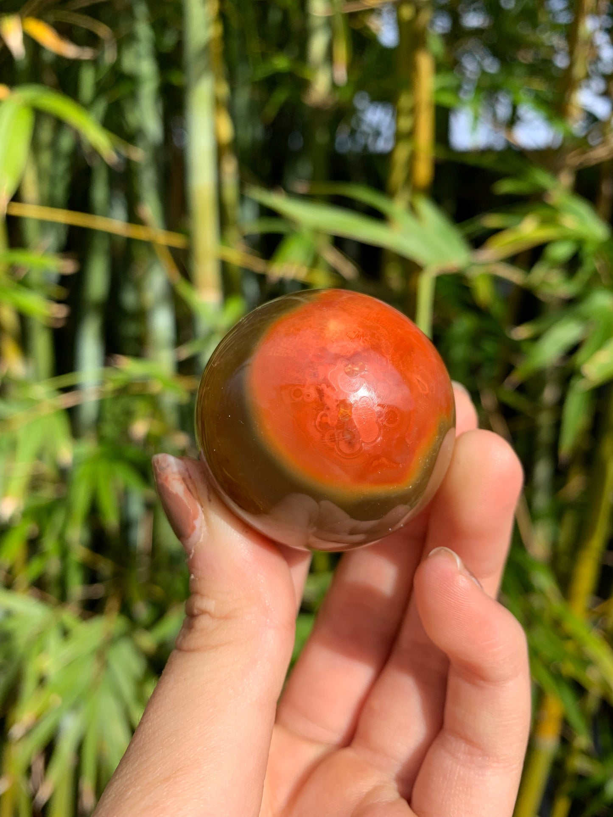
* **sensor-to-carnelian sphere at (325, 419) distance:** 7.6 in
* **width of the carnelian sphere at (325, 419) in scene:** 2.0 in
